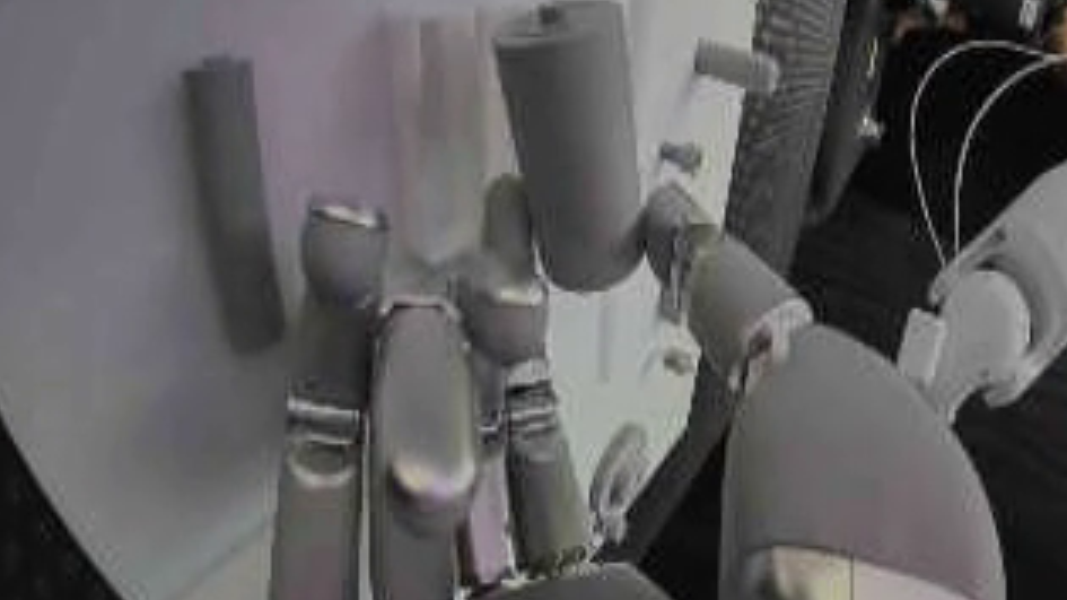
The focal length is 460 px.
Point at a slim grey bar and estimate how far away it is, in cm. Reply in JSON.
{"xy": [232, 198], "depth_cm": 8.3}
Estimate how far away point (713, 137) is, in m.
0.288
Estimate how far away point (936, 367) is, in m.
0.310
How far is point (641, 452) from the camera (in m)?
0.342
